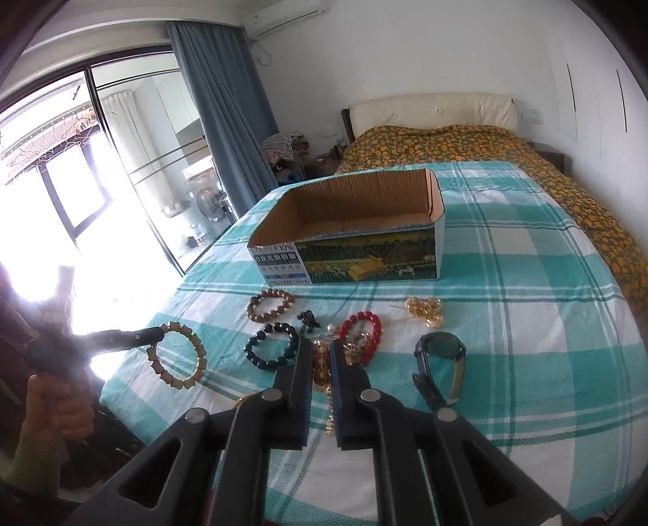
> Is the camera more than 5.4 metres away from the point at 140,191?
No
> Camera-wise, the point at 410,227 or the point at 339,209, which is closer?
The point at 410,227
> From where this photo was taken, how far away is the point at 478,113, in m?
1.51 metres
> What distance separates the point at 294,108 from the camera, in m?
2.22 metres
> Tell me how far into the scene the point at 144,235 sits, measured from the camera. Give it in m.
2.56 metres
> does the camera sit more than 0.1 metres from the point at 506,363
Yes
